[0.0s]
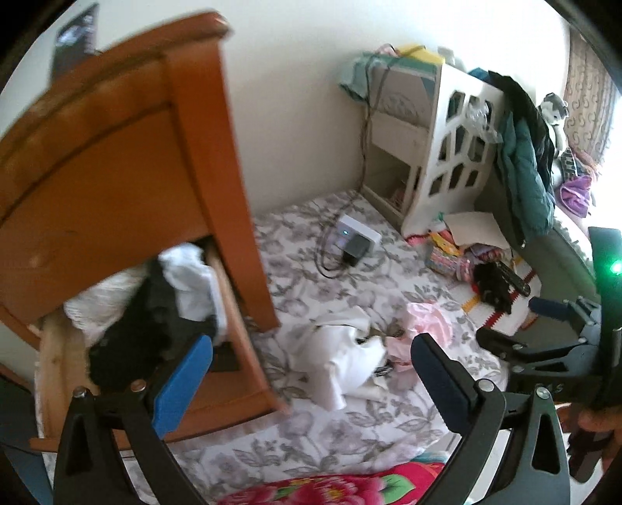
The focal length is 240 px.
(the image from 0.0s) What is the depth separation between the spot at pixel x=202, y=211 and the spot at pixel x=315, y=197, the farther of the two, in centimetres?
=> 52.2 cm
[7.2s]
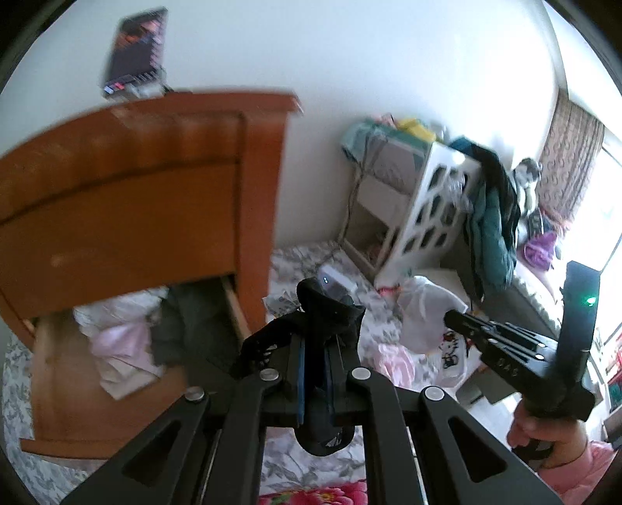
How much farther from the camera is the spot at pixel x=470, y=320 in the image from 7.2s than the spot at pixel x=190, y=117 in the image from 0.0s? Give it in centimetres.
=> 2.4 cm
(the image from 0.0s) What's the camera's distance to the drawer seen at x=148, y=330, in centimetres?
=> 23.7 cm
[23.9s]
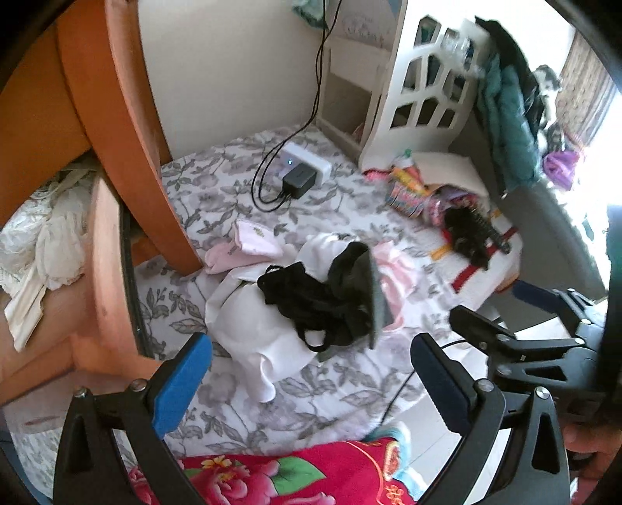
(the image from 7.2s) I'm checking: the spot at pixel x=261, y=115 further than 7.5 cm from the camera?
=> yep
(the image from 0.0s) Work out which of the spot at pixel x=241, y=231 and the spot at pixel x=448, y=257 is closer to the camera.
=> the spot at pixel x=241, y=231
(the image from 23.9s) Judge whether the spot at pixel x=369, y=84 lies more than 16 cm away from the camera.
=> yep
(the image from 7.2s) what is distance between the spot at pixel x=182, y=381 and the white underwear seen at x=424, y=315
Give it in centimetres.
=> 30.9 cm
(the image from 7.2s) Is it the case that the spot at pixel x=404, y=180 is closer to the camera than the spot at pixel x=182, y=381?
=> nope
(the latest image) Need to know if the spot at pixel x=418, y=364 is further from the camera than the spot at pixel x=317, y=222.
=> nope
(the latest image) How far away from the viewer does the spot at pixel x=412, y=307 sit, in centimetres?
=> 37.0 cm
